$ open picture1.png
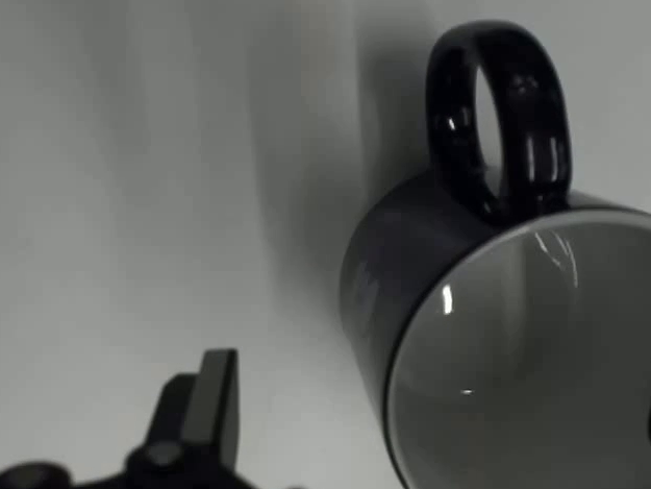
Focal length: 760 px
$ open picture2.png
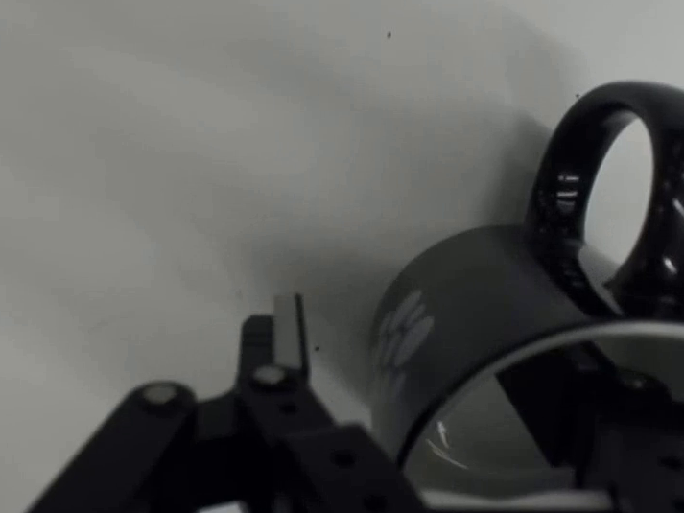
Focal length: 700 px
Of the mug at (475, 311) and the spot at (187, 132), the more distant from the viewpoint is the spot at (187, 132).
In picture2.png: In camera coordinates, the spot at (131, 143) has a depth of 0.22 m.
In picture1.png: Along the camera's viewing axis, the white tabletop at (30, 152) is 0.25 m out.
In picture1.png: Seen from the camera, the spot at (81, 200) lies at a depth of 0.25 m.
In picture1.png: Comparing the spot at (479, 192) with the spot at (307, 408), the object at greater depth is the spot at (307, 408).
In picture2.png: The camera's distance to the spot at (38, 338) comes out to 0.23 m.
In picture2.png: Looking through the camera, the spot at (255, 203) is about 0.22 m away.
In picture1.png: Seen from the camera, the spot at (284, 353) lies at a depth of 0.27 m.
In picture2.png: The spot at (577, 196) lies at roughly 0.20 m from the camera.
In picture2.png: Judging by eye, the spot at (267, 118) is 0.22 m from the camera.
